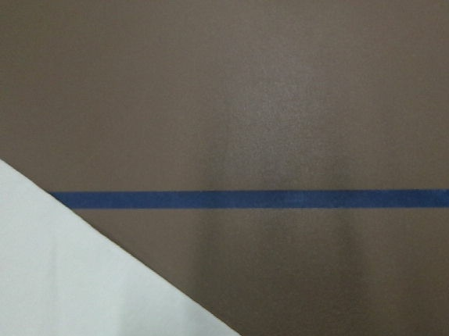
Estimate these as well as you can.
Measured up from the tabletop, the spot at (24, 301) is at 0 mm.
